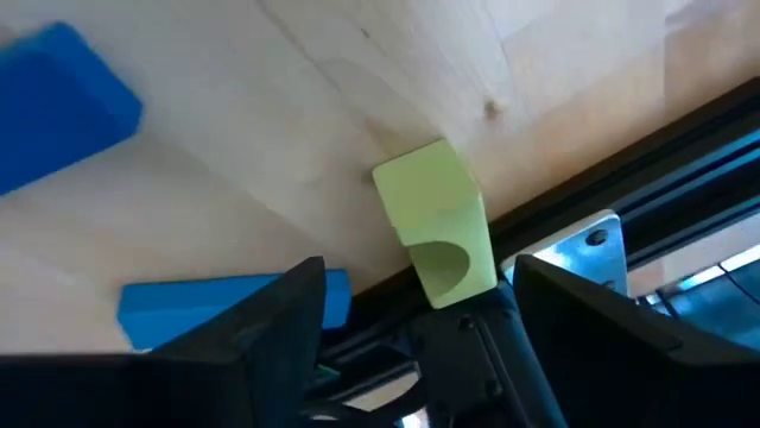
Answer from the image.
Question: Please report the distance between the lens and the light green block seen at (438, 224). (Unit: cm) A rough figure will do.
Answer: 11 cm

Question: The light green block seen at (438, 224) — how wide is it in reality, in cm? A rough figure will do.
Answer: 3 cm

